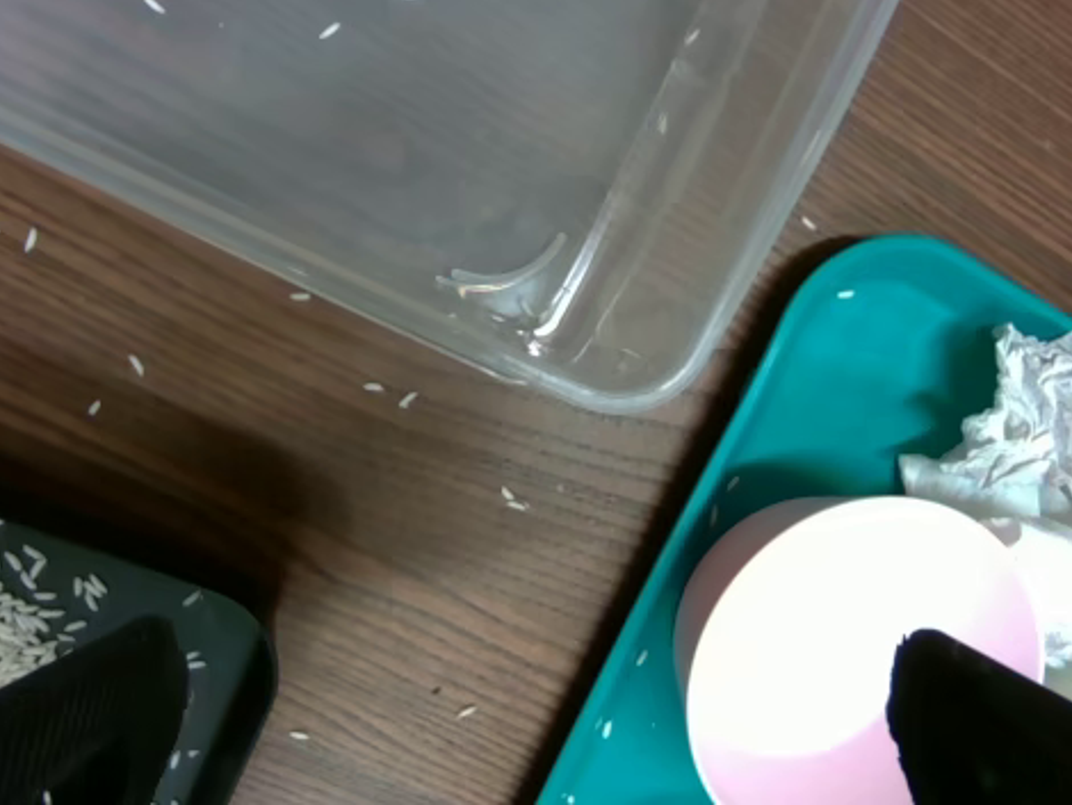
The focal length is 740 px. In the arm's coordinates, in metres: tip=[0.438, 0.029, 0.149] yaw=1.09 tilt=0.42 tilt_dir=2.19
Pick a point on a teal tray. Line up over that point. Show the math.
Teal tray: pixel (874, 372)
Going straight down, the gripper lands at: (445, 459)
Gap right in the picture ≈ 0.152 m
Gap up in the picture ≈ 0.029 m
Picture right, in the arm's axes = (cos(yaw), sin(yaw)) = (cos(1.09), sin(1.09)) = (0.462, 0.887)
Picture up, in the arm's axes = (-sin(yaw), cos(yaw)) = (-0.887, 0.462)
Move = gap right × picture right + gap up × picture up = 0.152 × (0.462, 0.887) + 0.029 × (-0.887, 0.462) = (0.045, 0.148) m
Target = tip + move = (0.438, 0.029) + (0.045, 0.148) = (0.483, 0.177) m
Distance to move = √(0.045² + 0.148²) = 0.155 m
Lined up before the move (within 0.02 m)? 0.155 ≥ 0.02, so no
